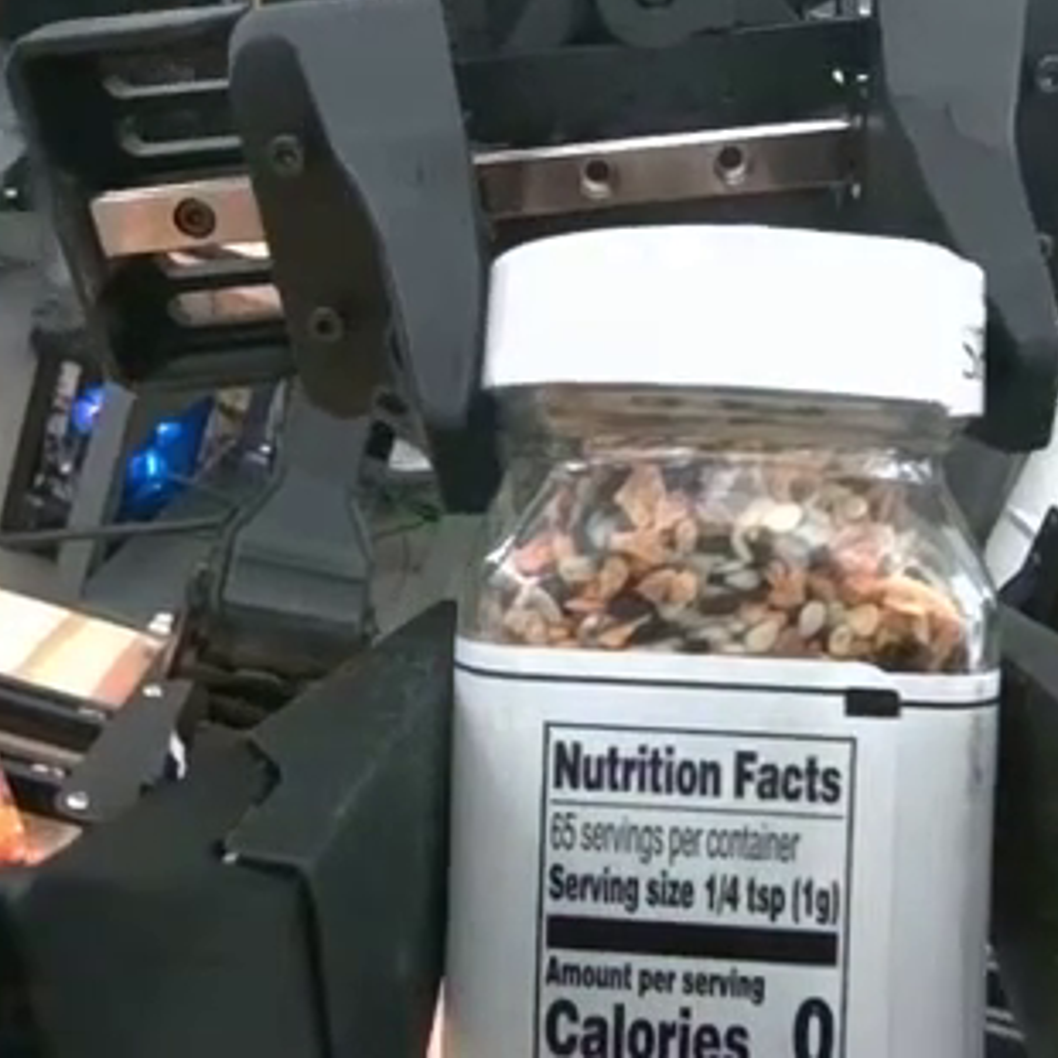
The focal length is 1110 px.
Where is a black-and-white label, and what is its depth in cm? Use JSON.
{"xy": [697, 820], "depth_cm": 8.2}
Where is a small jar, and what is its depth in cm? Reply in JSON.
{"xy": [728, 670], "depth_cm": 8.2}
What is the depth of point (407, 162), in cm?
13.2
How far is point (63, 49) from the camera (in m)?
0.154
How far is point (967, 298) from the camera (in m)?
0.094
